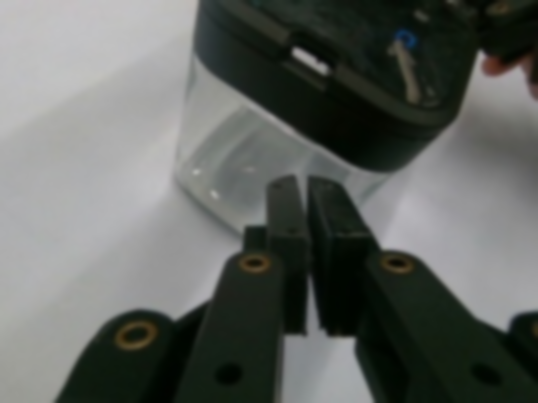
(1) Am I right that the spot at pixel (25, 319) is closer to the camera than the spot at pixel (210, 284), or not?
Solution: Yes
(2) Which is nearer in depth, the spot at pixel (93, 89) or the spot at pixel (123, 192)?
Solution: The spot at pixel (123, 192)
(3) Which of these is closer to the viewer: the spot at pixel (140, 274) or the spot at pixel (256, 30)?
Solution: The spot at pixel (256, 30)
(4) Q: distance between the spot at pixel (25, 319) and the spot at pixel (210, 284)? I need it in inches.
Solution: About 2.4 inches
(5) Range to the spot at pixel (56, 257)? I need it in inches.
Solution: About 4.9 inches
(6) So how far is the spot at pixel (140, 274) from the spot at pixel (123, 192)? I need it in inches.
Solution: About 1.4 inches
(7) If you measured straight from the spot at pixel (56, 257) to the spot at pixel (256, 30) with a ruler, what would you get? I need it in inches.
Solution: About 4.0 inches
